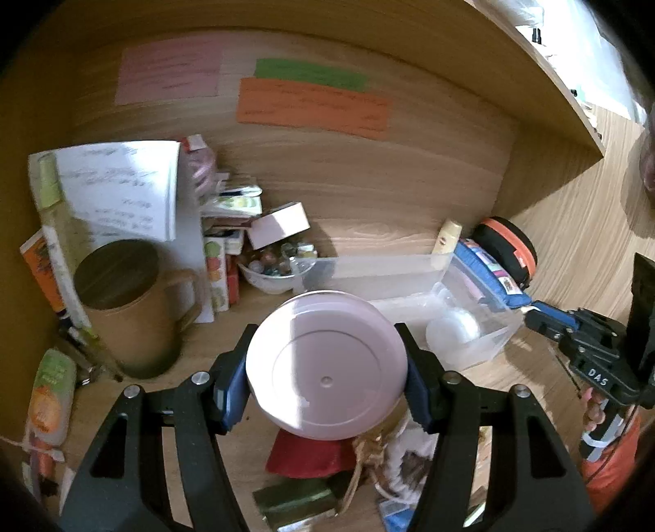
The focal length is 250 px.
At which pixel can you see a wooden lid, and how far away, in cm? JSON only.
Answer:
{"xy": [123, 303], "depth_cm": 14.0}

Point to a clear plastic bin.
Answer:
(409, 278)

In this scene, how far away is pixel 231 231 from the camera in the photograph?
0.257 meters

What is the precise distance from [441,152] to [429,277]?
0.213 meters

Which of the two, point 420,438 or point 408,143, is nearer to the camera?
point 420,438

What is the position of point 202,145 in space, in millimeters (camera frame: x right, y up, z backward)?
(-136, 130, -230)

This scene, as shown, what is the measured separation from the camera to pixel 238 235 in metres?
0.256

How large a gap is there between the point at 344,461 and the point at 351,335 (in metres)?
0.127

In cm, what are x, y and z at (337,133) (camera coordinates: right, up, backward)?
(1.5, 17.9, -31.2)

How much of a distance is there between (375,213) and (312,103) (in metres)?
0.203

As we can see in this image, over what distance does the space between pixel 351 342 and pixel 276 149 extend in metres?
0.292

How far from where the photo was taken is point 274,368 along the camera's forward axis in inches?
3.20

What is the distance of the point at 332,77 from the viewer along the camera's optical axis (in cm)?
26.1

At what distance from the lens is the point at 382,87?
0.283m

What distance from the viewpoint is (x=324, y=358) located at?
0.270 ft

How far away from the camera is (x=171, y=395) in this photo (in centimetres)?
6.8

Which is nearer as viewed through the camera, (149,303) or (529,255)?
(149,303)

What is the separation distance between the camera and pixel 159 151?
122 millimetres

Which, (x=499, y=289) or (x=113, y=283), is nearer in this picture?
(x=113, y=283)
